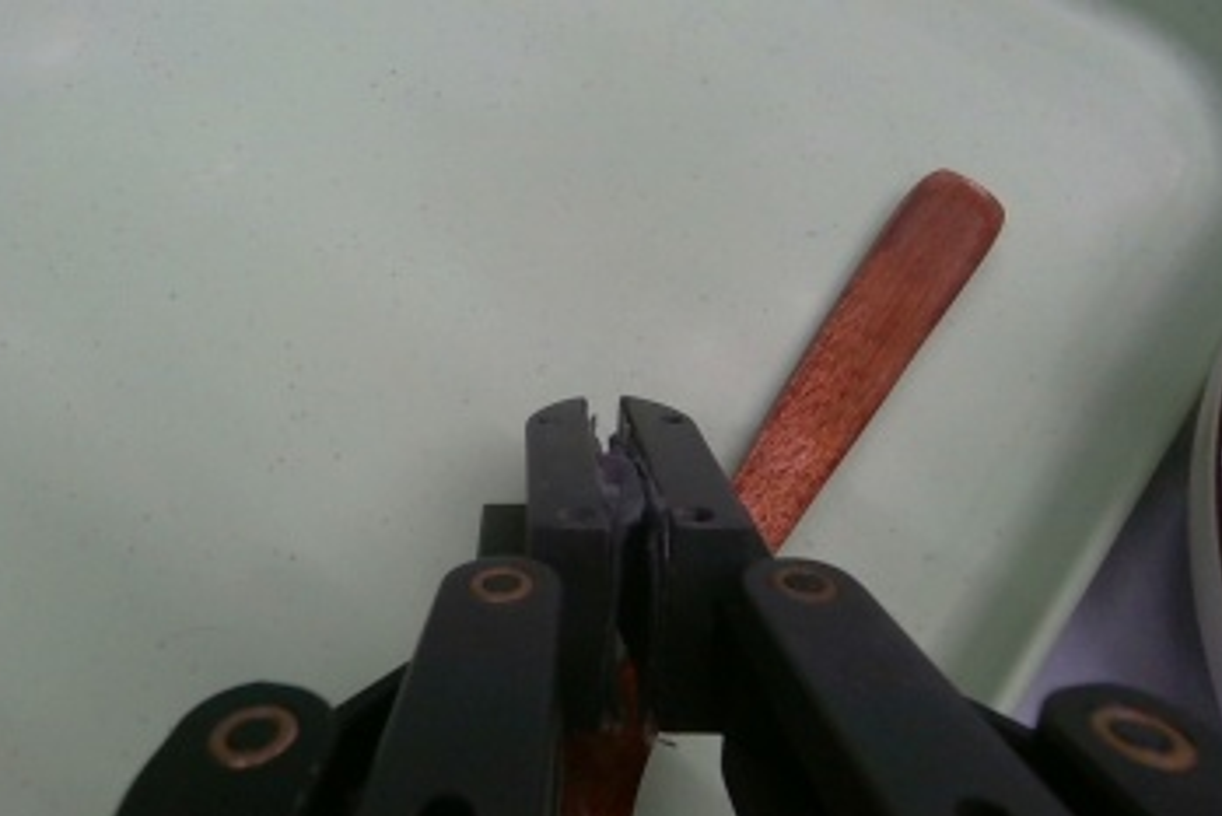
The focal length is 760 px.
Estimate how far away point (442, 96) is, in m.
0.146
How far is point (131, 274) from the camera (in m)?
0.136
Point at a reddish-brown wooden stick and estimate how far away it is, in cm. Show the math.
Position in the image: (919, 267)
Opposite edges: (821, 330), (893, 378)
Size in the image = √((893 - 821)² + (378 - 330)²) = 87 px
Real size ≈ 1.4 cm
Distance = focal length · real size / size in the image = 760 · 1.4 / 87 = 12.2 cm
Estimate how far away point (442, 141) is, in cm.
14.3
